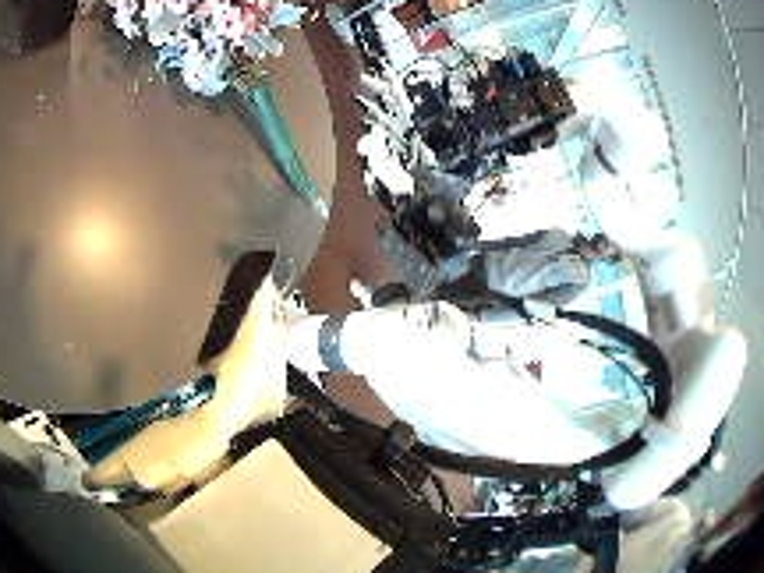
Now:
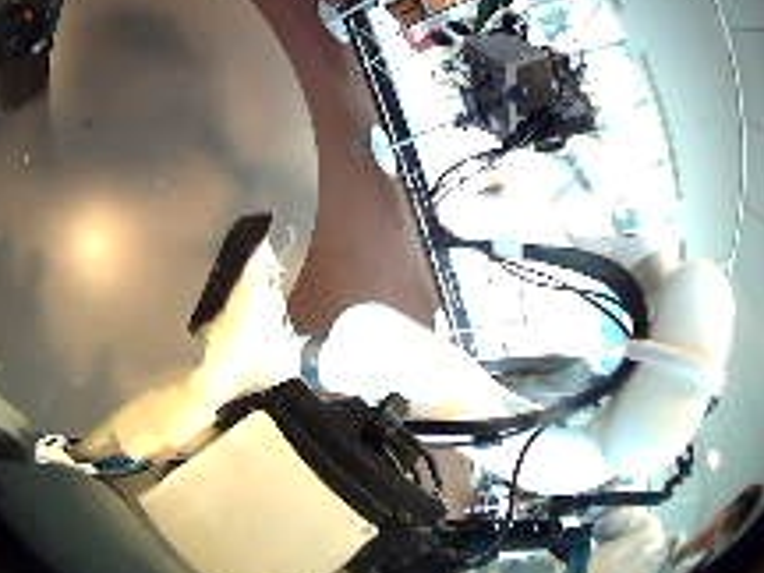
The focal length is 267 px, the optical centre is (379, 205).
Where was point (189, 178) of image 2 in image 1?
[209, 139]
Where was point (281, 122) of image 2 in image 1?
[300, 99]
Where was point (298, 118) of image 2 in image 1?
[316, 98]
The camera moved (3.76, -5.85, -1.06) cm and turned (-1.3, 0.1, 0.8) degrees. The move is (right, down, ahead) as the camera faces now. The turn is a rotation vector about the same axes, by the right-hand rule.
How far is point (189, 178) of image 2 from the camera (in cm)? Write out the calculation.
In image 1: (209, 139)
Lens distortion: too large to triangulate
Estimated depth ≈ 34.5 cm
